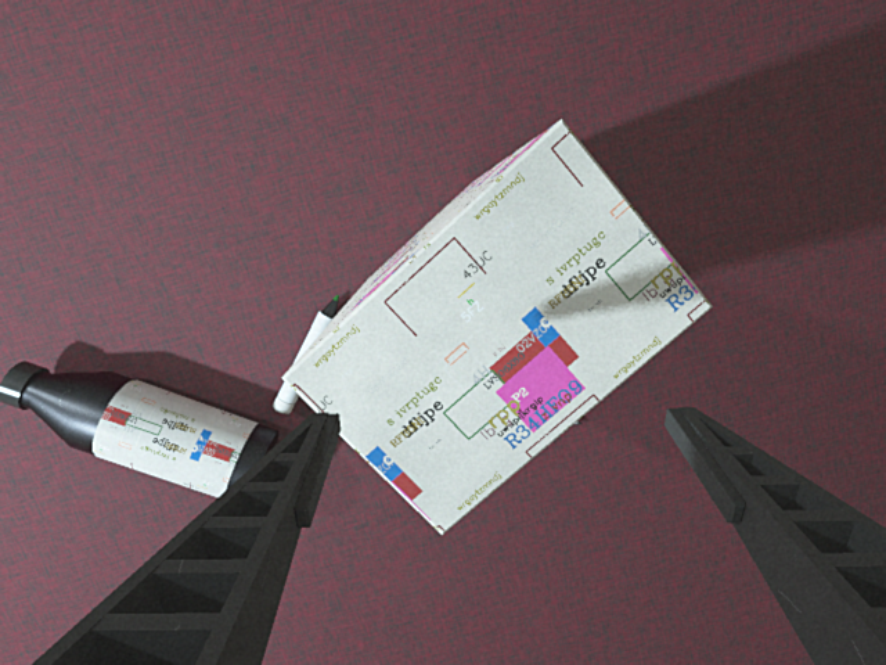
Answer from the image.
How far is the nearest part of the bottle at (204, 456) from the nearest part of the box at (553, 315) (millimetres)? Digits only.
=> 118
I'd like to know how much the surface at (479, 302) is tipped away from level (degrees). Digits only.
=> 0
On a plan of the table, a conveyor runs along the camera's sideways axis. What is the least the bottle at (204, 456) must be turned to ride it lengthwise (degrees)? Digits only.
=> 22
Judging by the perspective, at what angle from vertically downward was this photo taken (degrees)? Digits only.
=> 12
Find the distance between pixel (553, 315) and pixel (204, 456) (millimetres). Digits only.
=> 291
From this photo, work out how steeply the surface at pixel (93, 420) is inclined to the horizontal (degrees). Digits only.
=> 15
